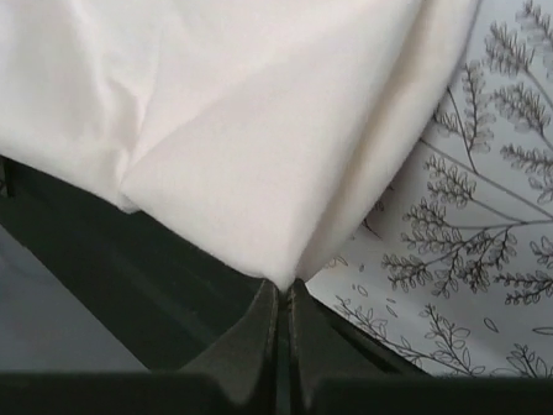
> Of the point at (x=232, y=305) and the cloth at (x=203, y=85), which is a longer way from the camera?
the point at (x=232, y=305)
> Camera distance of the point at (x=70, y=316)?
approximately 0.407m
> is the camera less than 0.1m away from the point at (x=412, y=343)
no
